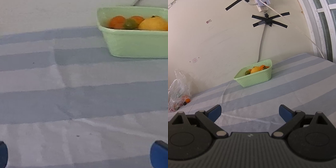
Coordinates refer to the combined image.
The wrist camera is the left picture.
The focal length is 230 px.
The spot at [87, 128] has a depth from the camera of 249 mm.
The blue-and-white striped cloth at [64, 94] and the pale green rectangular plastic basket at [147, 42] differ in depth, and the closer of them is the blue-and-white striped cloth.
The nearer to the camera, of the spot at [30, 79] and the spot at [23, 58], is the spot at [30, 79].
